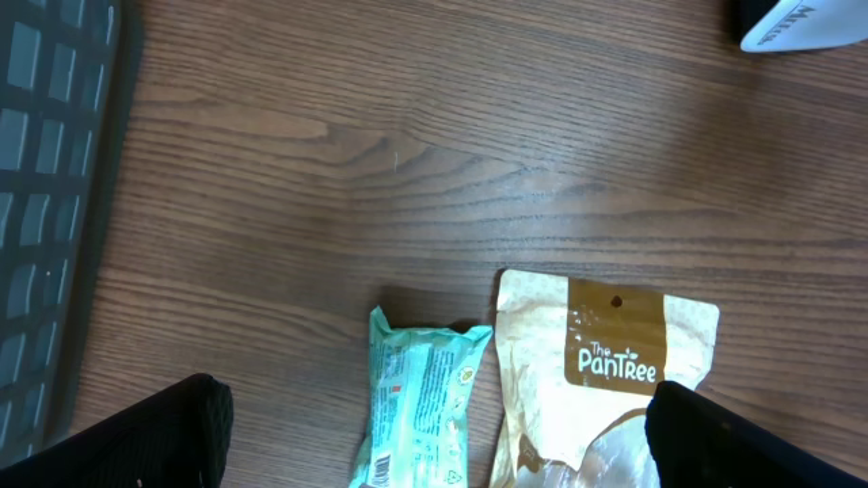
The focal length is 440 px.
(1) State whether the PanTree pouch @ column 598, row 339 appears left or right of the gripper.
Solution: right
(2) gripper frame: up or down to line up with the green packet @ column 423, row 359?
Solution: down
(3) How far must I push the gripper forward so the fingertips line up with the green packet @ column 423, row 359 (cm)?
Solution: approx. 13.9 centimetres
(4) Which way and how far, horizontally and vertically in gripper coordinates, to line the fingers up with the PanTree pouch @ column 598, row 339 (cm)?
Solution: right 10.3 centimetres; down 10.2 centimetres
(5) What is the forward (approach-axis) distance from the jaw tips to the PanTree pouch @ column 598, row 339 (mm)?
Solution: approx. 151 millimetres
